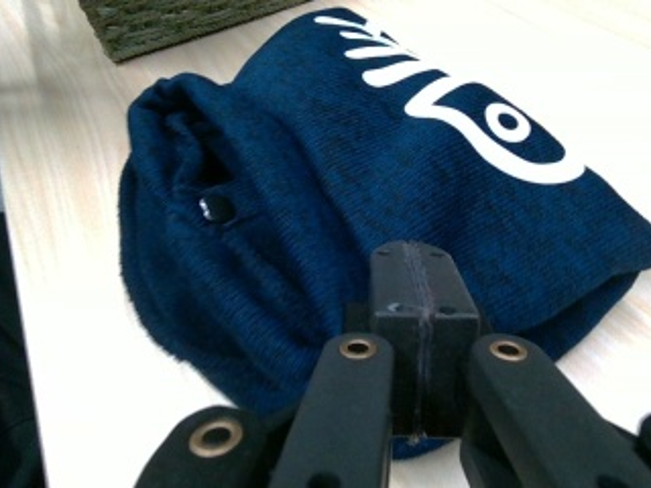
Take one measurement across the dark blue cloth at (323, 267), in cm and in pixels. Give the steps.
Actual size: about 15.6 cm
Edges: (217, 387), (483, 87)
Size in pixels = sqrt((483 - 217)^2 + (387 - 87)^2) = 401 px
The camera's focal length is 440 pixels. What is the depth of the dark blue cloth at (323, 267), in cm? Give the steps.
Depth = focal length * actual size / size in pixels = 440 * 15.6 / 401 = 17.1 cm
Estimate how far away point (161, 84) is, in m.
0.184
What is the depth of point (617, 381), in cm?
16.4
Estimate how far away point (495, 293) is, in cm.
14.2
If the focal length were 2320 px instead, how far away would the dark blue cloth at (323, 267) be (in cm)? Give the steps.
Depth = focal length * actual size / size in pixels = 2320 * 15.6 / 401 = 90.3 cm
